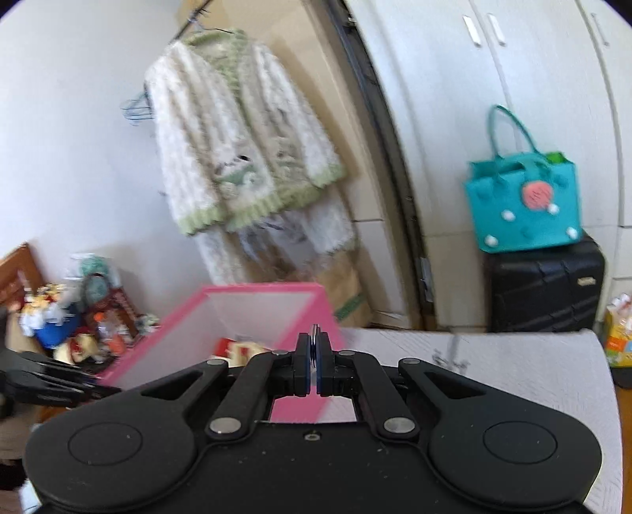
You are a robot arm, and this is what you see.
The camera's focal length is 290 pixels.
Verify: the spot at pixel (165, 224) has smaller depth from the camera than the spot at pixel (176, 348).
No.
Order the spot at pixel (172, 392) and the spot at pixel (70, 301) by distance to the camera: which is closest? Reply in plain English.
The spot at pixel (172, 392) sits closer.
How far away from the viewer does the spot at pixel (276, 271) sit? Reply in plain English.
I'd say 147.9 cm.
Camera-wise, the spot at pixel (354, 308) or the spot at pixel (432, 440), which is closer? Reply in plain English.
The closer one is the spot at pixel (432, 440).
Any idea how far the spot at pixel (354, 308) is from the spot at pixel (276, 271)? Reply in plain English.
Just about 52.3 cm.
